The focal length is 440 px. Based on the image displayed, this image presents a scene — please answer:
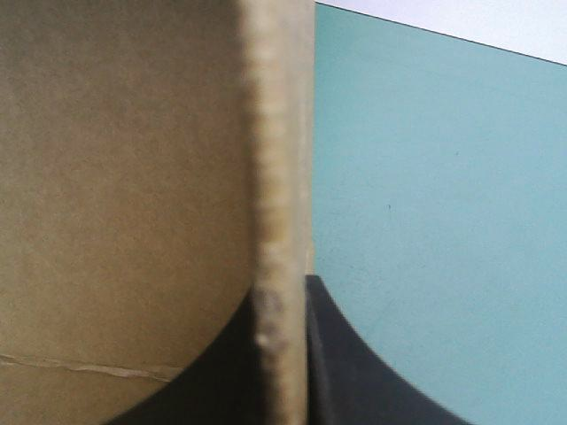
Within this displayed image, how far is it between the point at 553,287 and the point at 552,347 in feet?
0.166

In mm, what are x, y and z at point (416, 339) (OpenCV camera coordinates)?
(113, 125, 371)

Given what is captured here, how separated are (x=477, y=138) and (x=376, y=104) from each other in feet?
0.348

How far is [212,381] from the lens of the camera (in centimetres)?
7.1

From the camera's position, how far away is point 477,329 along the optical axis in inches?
14.67

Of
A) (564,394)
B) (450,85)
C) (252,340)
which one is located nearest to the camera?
(252,340)

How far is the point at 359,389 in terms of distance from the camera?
0.069 metres

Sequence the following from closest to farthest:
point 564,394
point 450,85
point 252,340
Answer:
1. point 252,340
2. point 564,394
3. point 450,85

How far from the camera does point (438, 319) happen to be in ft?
1.237

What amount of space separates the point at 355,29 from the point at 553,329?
0.357 m

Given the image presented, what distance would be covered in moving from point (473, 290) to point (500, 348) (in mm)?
49

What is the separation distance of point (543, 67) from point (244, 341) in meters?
0.502

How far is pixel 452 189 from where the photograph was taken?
1.380 ft

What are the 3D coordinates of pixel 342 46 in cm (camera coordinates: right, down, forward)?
(6.7, -16.3, 49.2)

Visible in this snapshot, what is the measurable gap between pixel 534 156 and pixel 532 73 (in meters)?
0.098

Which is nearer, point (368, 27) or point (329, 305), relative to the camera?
point (329, 305)

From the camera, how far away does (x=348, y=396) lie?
2.63 inches

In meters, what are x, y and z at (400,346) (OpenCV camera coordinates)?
(0.099, 0.130, 0.370)

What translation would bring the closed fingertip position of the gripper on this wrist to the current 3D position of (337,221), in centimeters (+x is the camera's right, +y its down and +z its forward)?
(5.1, -0.4, 29.2)

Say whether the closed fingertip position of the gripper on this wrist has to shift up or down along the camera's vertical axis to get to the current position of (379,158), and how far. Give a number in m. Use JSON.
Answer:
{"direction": "up", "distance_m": 0.066}

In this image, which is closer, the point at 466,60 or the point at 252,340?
the point at 252,340

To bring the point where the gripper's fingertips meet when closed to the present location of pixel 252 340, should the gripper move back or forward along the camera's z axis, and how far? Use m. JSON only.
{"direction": "back", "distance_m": 0.037}

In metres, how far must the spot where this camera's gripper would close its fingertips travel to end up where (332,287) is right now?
0.277

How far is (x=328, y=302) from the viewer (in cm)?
10.1

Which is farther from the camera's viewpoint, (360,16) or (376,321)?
(360,16)

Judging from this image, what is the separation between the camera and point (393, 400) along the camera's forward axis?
0.066 metres

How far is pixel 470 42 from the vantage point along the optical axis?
1.588ft
